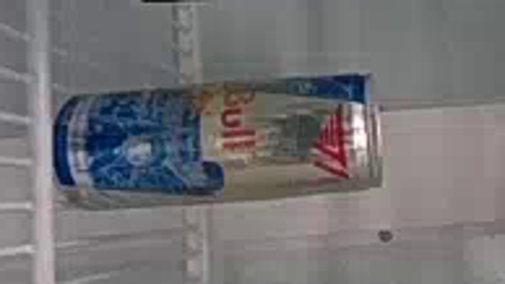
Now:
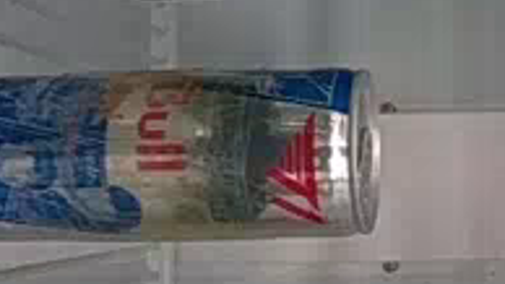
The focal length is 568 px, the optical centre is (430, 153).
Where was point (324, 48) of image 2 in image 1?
[325, 63]
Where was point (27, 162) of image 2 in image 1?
[146, 147]
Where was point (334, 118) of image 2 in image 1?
[354, 107]
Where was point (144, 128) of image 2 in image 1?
[226, 120]
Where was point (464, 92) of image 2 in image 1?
[438, 91]
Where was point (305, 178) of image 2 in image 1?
[338, 148]
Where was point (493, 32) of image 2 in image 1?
[458, 42]
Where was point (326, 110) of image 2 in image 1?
[349, 102]
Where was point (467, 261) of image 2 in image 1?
[448, 227]
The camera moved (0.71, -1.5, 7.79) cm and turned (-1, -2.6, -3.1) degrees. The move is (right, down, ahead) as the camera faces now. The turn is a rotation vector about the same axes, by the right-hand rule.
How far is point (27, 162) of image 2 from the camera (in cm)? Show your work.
Match in image 1: (146, 147)
Lens distortion: too large to triangulate
Depth ~ 15.6 cm
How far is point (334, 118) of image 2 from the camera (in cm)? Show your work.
Match in image 1: (354, 107)
Lens distortion: small
Corrected for the turn = (354, 107) rotated by (1, 2.6, 3.1) degrees = (383, 94)
Parallax in x = 383 - 334 = 49 px
Pixels from centre = 383 - 430 = -47 px
Depth = (focal length * move right - pixels from centre * move ahead) / parallax = (568 * 0.71 - (-47) * 7.79) / 49 = (403.28 - (-366.13)) / 49 = 769.41 / 49 = 15.7 cm
